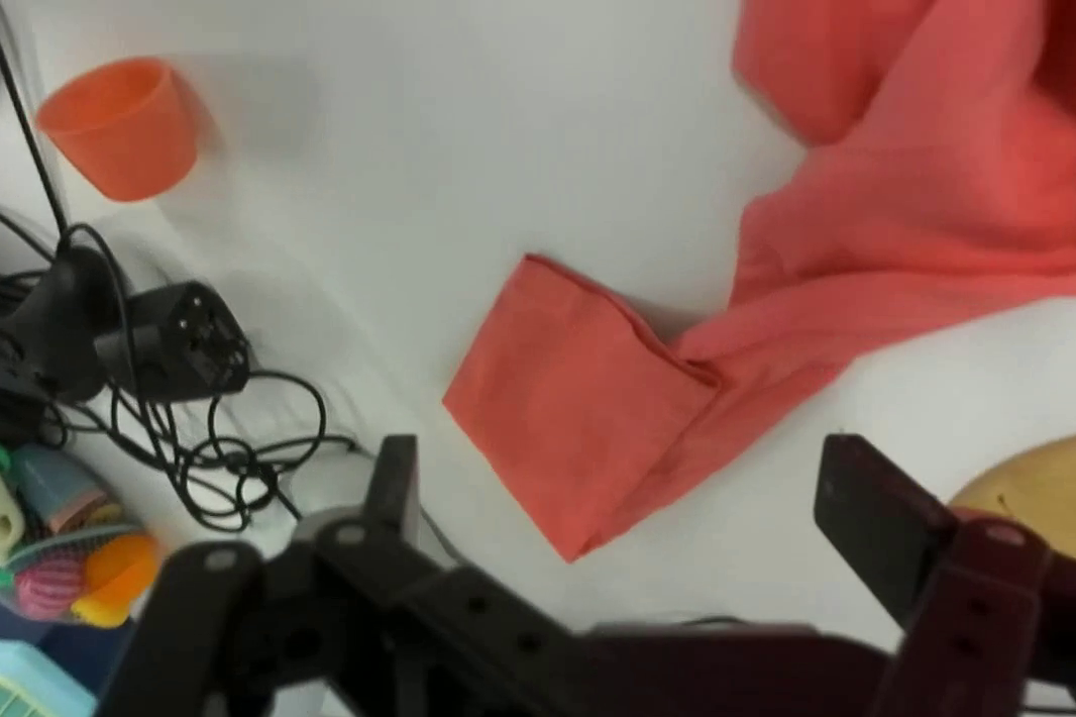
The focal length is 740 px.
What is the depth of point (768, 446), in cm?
37.2
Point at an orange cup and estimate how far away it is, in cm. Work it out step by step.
Pixel: (116, 122)
Endpoints: (92, 70), (151, 196)
Size in pixels = √((151 - 92)² + (196 - 70)²) = 139 px
True size ≈ 6.2 cm
Depth = focal length × true size / size in pixels = 740 × 6.2 / 139 = 33.0 cm
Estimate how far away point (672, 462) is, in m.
0.367
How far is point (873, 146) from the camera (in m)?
0.215
